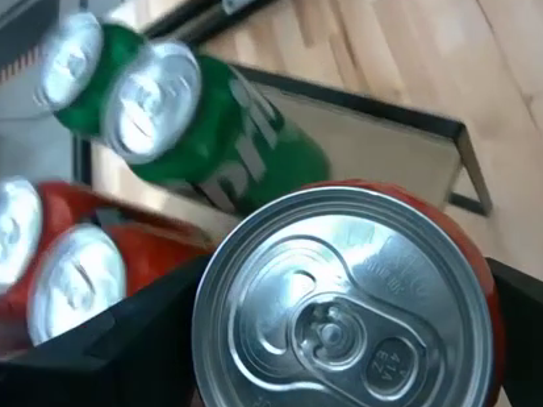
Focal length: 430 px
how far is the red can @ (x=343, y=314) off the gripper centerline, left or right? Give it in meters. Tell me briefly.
Maybe 0.003 meters left.
